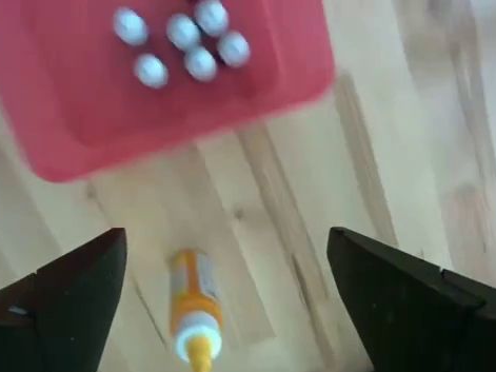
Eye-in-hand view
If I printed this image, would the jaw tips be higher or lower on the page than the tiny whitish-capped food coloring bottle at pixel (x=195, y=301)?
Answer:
higher
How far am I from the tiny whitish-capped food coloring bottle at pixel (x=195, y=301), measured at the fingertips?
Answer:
about 12.0 cm
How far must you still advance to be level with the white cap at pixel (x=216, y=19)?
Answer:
about 13.6 cm
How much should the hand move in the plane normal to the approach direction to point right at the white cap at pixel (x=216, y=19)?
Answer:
left by 0.4 cm and up by 8.0 cm
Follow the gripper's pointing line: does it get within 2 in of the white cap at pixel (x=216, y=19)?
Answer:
nope
